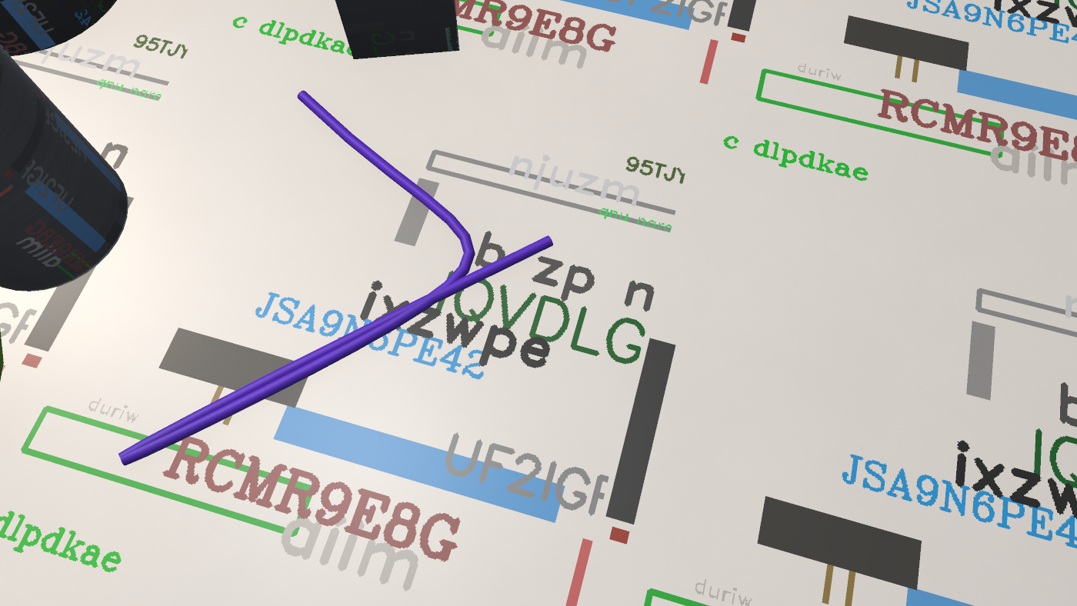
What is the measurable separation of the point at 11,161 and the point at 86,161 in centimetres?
3.2

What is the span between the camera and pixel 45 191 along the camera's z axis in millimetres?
221

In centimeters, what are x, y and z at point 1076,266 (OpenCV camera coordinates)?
(18.2, -1.2, 26.2)

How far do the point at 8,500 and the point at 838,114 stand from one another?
0.300 metres

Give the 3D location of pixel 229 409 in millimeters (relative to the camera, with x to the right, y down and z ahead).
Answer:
(-94, 32, 236)

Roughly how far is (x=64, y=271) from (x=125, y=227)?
26mm

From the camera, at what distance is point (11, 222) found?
218mm

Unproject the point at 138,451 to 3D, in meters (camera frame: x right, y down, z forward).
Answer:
(-0.119, 0.044, 0.231)

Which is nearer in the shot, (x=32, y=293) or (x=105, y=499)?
(x=105, y=499)

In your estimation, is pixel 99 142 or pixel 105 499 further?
pixel 99 142

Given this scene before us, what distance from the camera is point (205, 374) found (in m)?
0.244

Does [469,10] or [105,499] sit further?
[469,10]

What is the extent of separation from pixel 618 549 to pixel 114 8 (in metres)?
0.273

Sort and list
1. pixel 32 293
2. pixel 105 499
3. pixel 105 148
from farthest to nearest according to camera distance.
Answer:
1. pixel 105 148
2. pixel 32 293
3. pixel 105 499

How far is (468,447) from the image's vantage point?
9.31 inches

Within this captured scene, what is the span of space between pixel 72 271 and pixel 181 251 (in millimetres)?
32

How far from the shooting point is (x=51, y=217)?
22.8 centimetres

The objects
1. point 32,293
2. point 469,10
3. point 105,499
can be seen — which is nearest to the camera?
point 105,499

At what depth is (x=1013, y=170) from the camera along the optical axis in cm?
27.6

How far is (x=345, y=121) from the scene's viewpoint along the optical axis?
0.922 feet

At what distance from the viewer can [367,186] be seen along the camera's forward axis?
0.889 feet

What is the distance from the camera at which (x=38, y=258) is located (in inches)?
9.26

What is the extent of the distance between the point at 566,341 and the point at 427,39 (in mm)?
125
